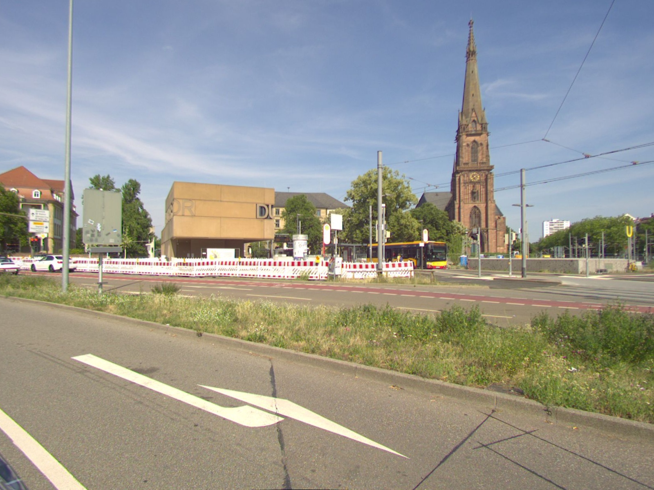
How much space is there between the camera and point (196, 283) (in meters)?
22.0

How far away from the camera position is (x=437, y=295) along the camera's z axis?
15.2 metres

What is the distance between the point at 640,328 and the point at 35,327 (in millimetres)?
10150

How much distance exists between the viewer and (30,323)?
27.5 feet

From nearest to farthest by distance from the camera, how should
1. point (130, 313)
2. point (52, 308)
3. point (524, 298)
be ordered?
point (130, 313)
point (52, 308)
point (524, 298)

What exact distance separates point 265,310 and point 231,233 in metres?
28.0

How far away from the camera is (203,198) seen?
35338 mm

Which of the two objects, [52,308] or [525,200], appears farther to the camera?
[525,200]

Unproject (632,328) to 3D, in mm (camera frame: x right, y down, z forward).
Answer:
(3744, 994, 5246)

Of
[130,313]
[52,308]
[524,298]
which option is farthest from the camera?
[524,298]

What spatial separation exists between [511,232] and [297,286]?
746 inches

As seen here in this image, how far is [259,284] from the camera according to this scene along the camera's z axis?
68.5ft

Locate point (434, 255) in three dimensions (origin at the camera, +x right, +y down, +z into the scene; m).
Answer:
(10.98, 1.10, 42.69)

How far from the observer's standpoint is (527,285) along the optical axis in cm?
2306

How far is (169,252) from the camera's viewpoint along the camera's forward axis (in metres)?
37.3

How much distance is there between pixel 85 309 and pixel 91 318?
1.14 m

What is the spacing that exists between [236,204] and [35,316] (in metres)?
28.0

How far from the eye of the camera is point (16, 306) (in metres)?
11.2

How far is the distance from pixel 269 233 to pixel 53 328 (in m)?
30.3

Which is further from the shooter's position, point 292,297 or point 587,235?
point 587,235

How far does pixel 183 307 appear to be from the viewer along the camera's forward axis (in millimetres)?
9798

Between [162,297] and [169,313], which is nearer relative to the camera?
[169,313]

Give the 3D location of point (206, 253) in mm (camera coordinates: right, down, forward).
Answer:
(-11687, 786, 38757)
